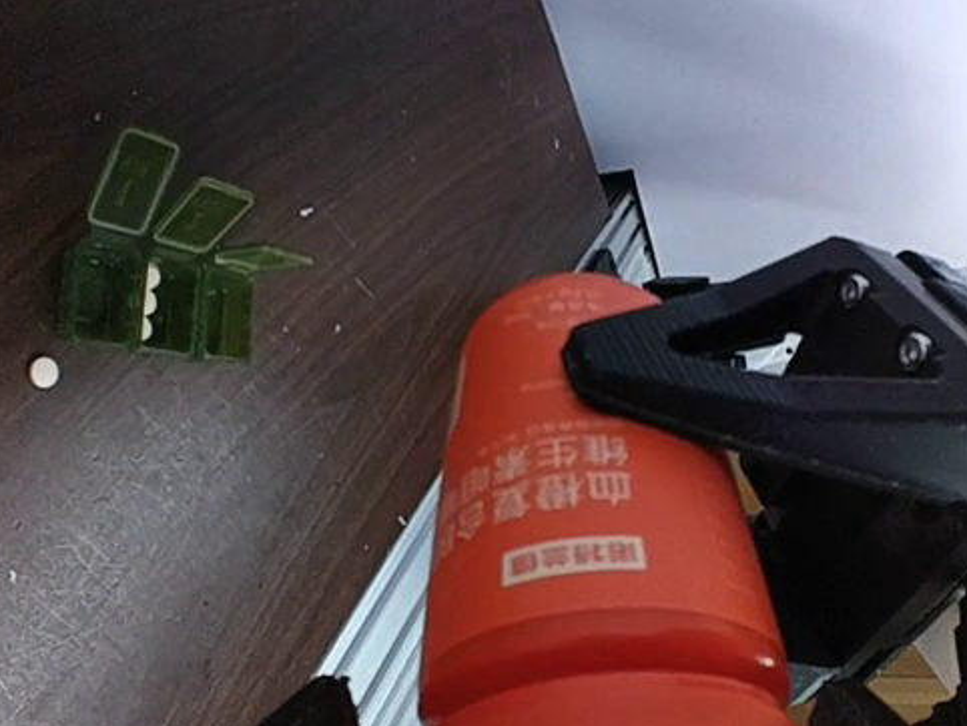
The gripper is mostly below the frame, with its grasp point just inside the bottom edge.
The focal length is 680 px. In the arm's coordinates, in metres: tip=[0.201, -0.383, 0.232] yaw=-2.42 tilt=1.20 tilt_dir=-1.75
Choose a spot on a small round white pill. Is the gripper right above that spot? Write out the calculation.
Small round white pill: pixel (43, 372)
Where the gripper would land: (47, 559)
Error right in the picture ≈ -0.009 m
Error up in the picture ≈ 0.070 m
Picture right, in the arm's axes = (cos(yaw), sin(yaw)) = (cos(-2.42), sin(-2.42)) = (-0.751, -0.661)
Picture up, in the arm's axes = (-sin(yaw), cos(yaw)) = (0.661, -0.751)
Move = error right × picture right + error up × picture up = -0.009 × (-0.751, -0.661) + 0.070 × (0.661, -0.751) = (0.053, -0.047) m
Target = tip + move = (0.201, -0.383) + (0.053, -0.047) = (0.254, -0.430) m
Length of the move = √(0.053² + (-0.047)²) = 0.071 m
Lined up (within 0.02 m)? 0.071 ≥ 0.02, so no
